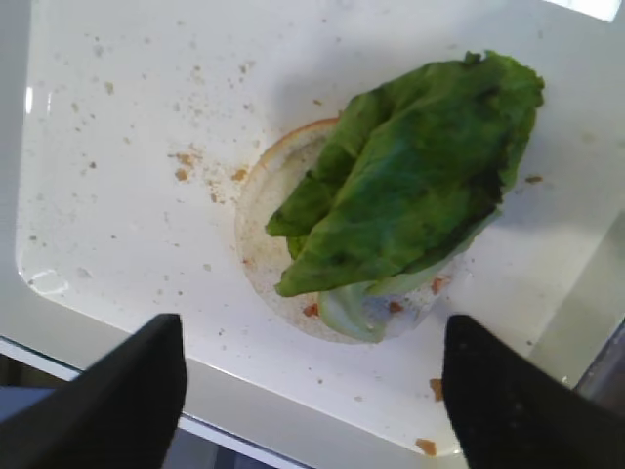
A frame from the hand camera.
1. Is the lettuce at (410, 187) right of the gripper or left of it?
Right.
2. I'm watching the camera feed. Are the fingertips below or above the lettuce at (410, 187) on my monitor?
Below.
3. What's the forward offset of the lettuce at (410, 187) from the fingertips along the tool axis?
4.3cm.
